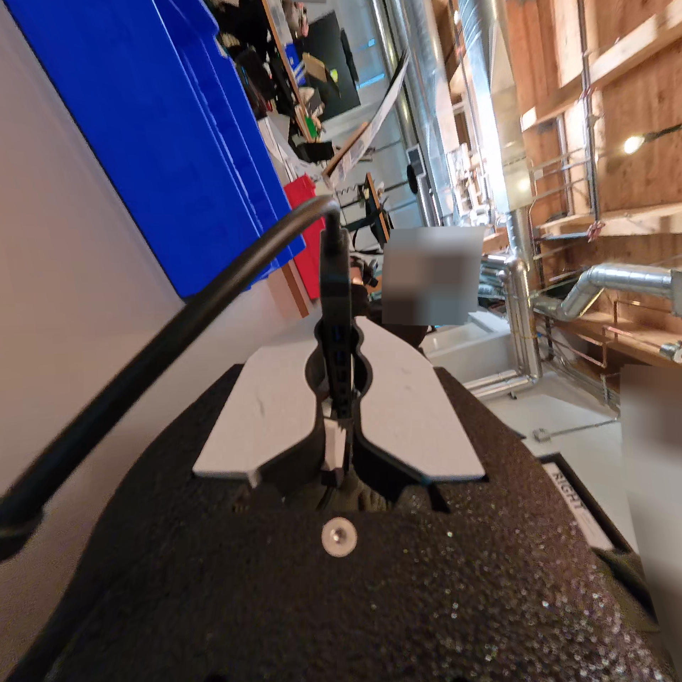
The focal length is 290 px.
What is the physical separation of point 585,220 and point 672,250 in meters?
0.771

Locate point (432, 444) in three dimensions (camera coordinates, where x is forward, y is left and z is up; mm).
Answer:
(69, -22, -25)

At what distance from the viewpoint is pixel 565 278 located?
3799 mm

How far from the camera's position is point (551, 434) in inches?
120.39

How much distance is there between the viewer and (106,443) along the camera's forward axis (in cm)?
17.2

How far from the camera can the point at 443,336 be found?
15.582ft

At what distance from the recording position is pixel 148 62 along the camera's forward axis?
0.665 ft

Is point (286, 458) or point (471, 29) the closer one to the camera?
point (286, 458)

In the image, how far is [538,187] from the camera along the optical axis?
11.923ft

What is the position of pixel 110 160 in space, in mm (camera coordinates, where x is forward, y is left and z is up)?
(234, 188, 148)

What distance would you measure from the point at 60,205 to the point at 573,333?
4265mm

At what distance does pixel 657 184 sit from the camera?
247.9 cm

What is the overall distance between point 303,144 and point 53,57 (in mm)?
4404

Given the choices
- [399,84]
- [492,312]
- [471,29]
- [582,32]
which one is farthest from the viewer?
[492,312]

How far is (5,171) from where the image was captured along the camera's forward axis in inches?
6.58

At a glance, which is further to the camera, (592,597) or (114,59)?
(114,59)

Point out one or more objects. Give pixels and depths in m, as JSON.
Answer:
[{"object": "hub", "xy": [334, 295], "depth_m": 0.102}, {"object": "red bin", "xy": [310, 259], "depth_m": 0.720}]

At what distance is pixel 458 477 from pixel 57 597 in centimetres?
19.1
